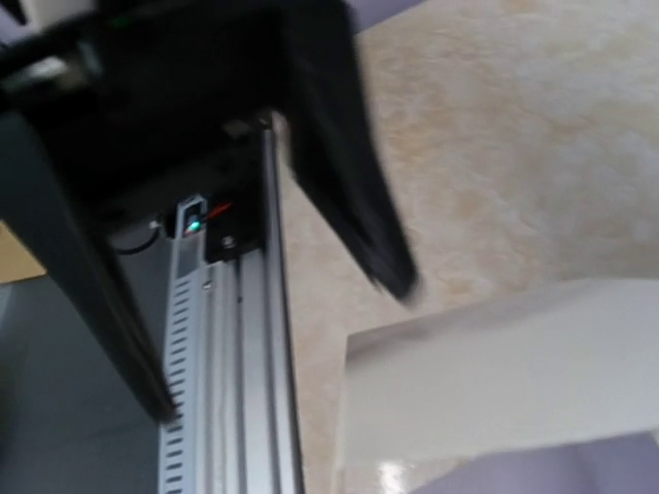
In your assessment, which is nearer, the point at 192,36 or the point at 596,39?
the point at 192,36

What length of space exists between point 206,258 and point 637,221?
38.3 cm

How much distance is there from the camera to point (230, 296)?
479 mm

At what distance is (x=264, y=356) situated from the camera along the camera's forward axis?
0.425 m

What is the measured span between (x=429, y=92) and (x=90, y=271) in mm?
450

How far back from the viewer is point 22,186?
4.33 inches

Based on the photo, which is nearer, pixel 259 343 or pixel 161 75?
pixel 161 75

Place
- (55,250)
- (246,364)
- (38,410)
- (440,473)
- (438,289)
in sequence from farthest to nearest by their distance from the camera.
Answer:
(38,410), (246,364), (438,289), (440,473), (55,250)

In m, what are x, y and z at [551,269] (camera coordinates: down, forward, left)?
(0.015, 0.346, -0.157)

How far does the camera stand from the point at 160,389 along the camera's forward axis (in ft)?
0.387

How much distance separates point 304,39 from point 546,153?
32.7 centimetres

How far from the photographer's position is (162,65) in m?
0.125

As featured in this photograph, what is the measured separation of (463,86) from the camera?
1.589ft

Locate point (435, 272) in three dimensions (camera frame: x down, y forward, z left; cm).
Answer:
(1.9, 39.2, -8.3)

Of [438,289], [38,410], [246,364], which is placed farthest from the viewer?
[38,410]

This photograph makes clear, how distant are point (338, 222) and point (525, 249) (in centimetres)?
24.9

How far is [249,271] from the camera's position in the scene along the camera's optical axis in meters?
0.486

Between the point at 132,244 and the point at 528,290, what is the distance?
17.84 inches

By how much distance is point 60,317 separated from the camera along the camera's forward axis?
0.603 metres

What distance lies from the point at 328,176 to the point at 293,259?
315 millimetres

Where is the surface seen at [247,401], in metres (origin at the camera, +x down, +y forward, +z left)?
(0.123, 0.408, 0.061)

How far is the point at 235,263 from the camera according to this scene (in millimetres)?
501

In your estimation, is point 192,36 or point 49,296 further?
point 49,296
